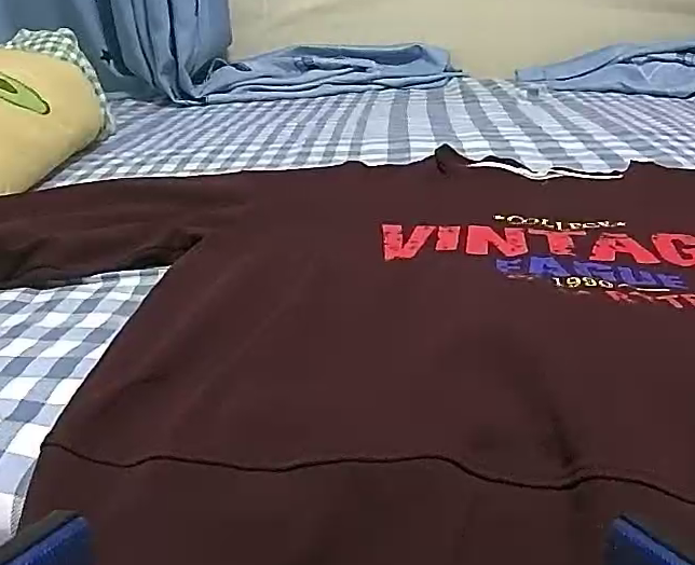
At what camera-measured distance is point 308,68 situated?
1610 mm

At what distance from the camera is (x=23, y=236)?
58.9 centimetres

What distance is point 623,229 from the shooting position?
62.3 cm

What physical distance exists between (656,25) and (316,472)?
1657 millimetres

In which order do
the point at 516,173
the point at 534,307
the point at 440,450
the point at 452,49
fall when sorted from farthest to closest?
the point at 452,49
the point at 516,173
the point at 534,307
the point at 440,450

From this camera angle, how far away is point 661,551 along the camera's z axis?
0.11 metres

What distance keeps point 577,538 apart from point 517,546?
23mm

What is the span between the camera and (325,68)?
1.60 metres

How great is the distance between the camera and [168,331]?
425mm

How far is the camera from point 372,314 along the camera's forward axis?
1.423 feet

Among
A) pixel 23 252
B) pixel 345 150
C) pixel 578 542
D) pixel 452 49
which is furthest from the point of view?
pixel 452 49

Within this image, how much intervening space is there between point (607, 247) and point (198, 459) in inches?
14.92

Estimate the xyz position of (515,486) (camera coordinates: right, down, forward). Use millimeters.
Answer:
(65, 79, 298)

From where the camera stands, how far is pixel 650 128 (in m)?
1.10

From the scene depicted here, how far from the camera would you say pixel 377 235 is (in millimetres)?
625

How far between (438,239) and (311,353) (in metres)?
0.24

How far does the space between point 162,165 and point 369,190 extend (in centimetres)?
34.1

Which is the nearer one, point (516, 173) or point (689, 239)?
point (689, 239)

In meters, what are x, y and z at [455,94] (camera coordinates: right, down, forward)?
(0.204, -0.357, 1.475)

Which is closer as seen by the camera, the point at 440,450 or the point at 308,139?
the point at 440,450

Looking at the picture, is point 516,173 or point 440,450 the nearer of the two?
point 440,450

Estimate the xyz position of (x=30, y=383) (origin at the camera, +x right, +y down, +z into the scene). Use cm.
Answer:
(-17.1, 5.3, 40.7)

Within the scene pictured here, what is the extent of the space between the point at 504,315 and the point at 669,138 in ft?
2.40
